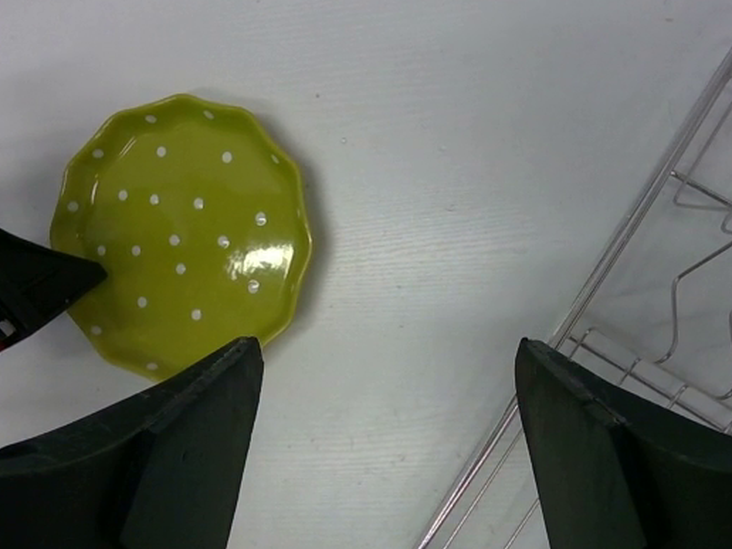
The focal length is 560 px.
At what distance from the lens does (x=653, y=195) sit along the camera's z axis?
0.327 metres

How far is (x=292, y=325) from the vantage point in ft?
1.259

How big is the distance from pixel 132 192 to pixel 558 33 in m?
0.305

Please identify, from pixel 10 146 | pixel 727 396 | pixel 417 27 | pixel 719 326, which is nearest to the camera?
pixel 727 396

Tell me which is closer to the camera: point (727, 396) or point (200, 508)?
point (200, 508)

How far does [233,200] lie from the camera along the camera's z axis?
38.3 centimetres

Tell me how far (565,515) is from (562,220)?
0.859ft

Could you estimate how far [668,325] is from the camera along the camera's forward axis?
32.7 cm

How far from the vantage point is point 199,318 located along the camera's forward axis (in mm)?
392

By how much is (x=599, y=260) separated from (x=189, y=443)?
296 mm

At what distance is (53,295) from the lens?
360mm

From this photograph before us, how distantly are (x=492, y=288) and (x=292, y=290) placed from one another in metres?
0.129

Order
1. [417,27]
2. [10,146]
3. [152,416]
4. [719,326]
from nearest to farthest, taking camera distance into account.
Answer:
[152,416] → [719,326] → [417,27] → [10,146]

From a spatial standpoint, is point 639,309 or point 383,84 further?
point 383,84

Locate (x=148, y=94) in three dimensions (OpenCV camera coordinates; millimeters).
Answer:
(-157, -130, 406)

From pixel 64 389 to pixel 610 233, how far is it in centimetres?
40.4

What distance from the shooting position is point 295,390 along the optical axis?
0.384 meters

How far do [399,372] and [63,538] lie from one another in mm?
311

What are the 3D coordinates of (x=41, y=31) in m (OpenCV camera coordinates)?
(-0.246, -0.184, 0.427)

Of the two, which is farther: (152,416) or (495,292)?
(495,292)

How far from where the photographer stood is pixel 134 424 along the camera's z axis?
0.289ft

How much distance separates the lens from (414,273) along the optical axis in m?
0.364

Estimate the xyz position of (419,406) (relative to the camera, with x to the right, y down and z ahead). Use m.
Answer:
(0.035, 0.086, 0.365)
